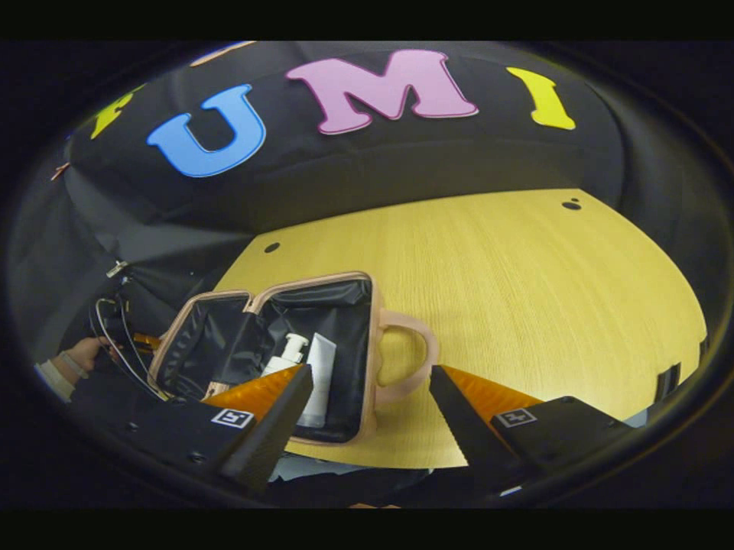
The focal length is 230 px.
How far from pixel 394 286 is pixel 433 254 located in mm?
111

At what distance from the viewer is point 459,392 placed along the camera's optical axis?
0.100m

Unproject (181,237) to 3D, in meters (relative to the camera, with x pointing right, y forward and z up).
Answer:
(-0.605, 0.551, 0.157)

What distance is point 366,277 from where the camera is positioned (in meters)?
0.344

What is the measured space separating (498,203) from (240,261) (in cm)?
79.2

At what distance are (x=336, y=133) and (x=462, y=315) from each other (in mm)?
523

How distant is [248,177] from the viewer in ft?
1.748

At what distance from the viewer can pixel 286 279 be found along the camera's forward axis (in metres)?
0.503

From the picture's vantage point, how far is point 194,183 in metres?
0.477

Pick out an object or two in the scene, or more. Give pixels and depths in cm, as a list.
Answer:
- desk (524, 305): 28.4 cm
- base handle (406, 355): 28.9 cm

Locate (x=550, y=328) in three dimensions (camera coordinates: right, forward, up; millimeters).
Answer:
(263, 238, -79)

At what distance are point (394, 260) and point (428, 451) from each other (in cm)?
37.5

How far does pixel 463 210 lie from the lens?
529mm

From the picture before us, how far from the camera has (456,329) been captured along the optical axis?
0.968 feet

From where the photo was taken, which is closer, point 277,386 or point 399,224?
point 277,386

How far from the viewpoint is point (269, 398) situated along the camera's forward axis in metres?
0.092

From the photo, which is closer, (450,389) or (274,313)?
(450,389)

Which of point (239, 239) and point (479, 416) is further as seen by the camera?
point (239, 239)
